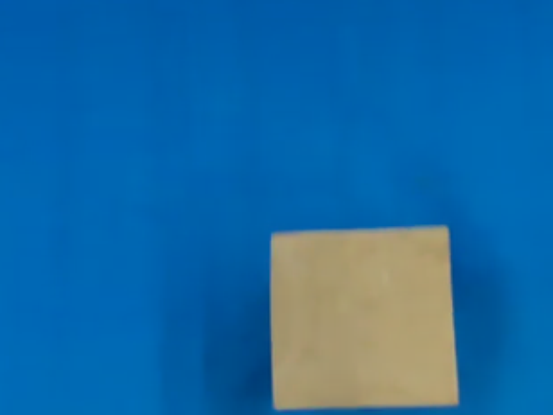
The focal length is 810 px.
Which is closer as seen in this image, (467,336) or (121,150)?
(467,336)

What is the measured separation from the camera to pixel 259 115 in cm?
34.8

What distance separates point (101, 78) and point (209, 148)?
58mm

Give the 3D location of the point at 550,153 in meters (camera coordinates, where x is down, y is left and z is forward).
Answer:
(-0.022, -0.111, 0.325)

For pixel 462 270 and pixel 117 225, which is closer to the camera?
pixel 462 270

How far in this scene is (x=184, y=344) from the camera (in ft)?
1.087

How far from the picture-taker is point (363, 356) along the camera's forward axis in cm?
26.1

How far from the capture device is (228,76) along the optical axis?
0.354 meters

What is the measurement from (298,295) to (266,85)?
116mm

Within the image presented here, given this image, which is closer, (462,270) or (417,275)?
(417,275)

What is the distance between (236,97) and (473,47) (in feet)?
0.336

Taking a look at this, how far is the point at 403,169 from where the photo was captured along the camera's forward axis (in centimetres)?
33.3

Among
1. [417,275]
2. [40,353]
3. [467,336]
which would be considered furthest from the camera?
[40,353]

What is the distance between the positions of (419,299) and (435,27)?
0.444 ft

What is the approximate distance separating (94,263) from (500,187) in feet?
0.561

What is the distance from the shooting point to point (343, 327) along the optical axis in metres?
0.265

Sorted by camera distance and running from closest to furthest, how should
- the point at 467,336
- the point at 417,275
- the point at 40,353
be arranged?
the point at 417,275 < the point at 467,336 < the point at 40,353

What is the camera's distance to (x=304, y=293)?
26.9 cm

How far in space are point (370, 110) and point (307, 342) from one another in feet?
0.385

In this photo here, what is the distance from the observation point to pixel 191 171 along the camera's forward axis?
1.140ft

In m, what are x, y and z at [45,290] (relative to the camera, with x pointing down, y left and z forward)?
(0.035, 0.096, 0.346)

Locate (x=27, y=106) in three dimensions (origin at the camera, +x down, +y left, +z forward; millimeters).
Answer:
(-43, 108, 365)

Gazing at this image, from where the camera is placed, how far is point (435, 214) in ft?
1.072
